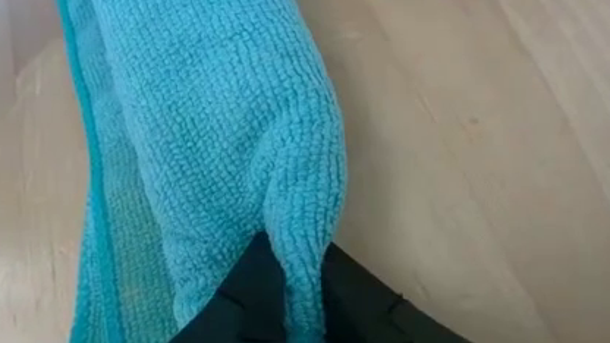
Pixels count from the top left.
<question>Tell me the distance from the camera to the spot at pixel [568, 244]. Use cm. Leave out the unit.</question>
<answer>8.6</answer>
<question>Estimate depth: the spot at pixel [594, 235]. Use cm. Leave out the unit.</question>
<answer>8.4</answer>
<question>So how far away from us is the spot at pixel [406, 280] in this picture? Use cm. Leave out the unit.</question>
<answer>9.7</answer>
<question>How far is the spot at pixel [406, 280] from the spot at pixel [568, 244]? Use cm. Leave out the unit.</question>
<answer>2.9</answer>
